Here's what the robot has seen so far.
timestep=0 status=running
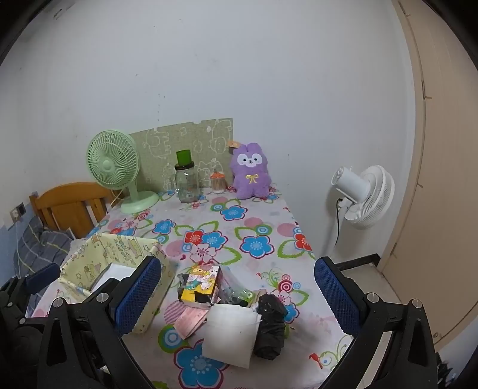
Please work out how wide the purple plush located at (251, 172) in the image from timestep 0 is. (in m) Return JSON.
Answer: {"estimate_m": 0.130}
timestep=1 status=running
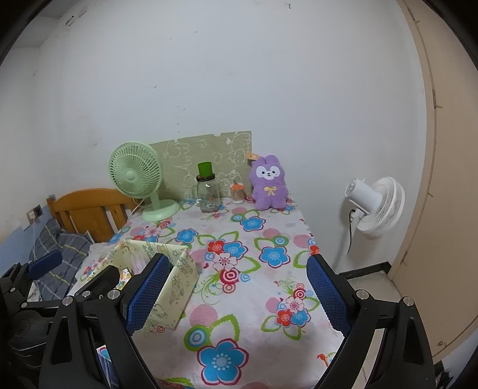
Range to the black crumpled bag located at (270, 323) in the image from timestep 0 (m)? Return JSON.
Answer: {"estimate_m": 0.225}
